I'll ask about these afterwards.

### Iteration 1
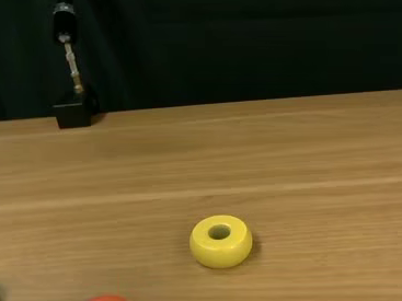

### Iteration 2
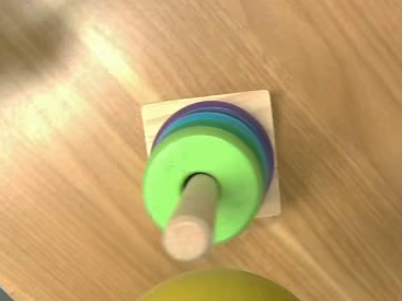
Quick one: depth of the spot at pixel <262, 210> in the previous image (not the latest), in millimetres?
382
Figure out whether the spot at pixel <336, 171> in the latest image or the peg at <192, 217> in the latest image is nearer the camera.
peg at <192, 217> in the latest image
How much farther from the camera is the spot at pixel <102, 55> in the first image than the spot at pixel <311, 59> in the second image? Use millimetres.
422
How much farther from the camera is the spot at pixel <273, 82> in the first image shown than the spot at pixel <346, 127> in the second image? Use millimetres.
414
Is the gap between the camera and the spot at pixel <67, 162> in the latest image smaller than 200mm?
No
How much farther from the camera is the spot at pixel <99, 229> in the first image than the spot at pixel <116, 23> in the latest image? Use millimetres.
94
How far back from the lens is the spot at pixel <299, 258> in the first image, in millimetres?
322
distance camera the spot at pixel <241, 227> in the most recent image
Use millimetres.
181
